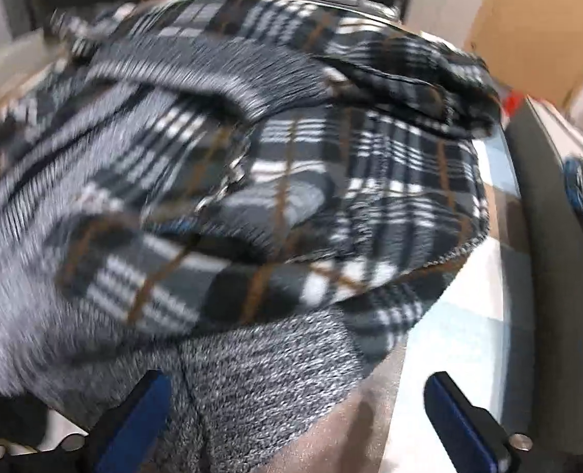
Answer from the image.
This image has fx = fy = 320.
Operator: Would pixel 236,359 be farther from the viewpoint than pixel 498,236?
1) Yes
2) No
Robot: 2) No
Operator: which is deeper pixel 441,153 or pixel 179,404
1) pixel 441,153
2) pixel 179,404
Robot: 1) pixel 441,153
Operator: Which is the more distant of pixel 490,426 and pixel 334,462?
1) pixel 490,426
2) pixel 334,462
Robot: 2) pixel 334,462
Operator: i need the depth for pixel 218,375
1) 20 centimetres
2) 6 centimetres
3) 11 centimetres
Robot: 3) 11 centimetres
